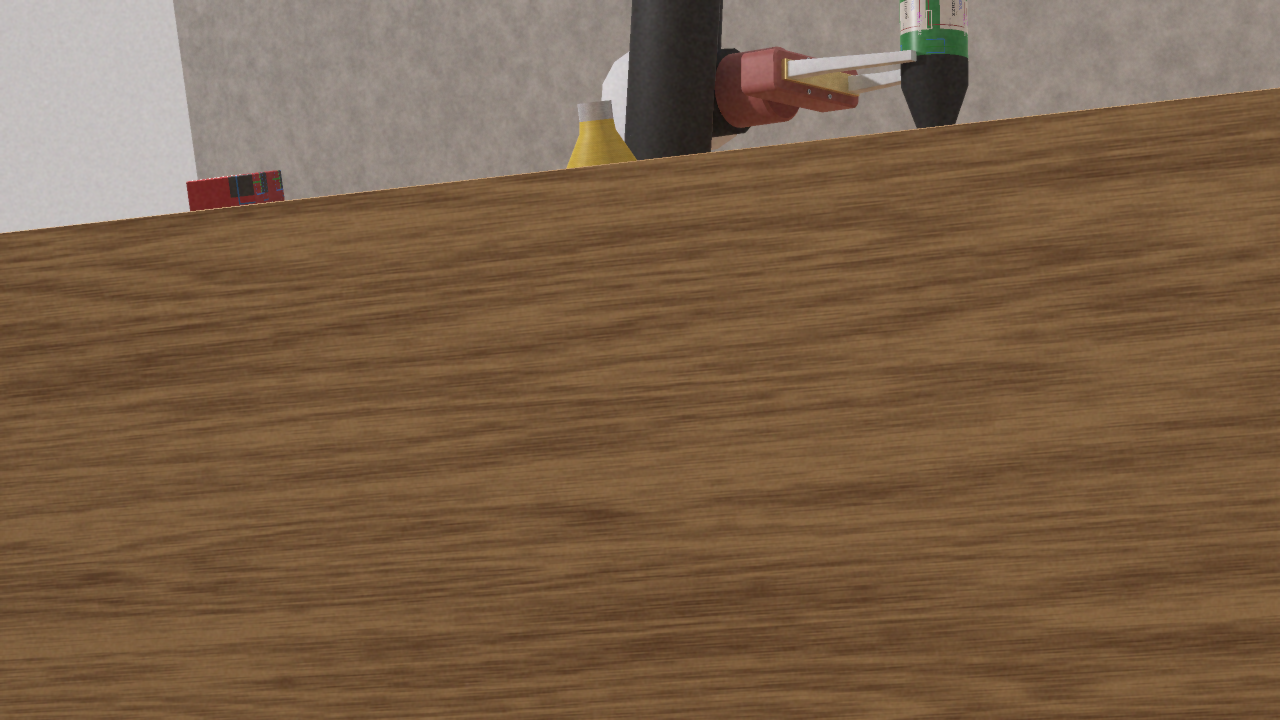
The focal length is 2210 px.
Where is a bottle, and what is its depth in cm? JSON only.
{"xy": [935, 59], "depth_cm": 194.3}
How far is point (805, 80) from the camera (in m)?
2.024
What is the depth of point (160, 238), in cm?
135.9
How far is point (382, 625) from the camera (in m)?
1.359
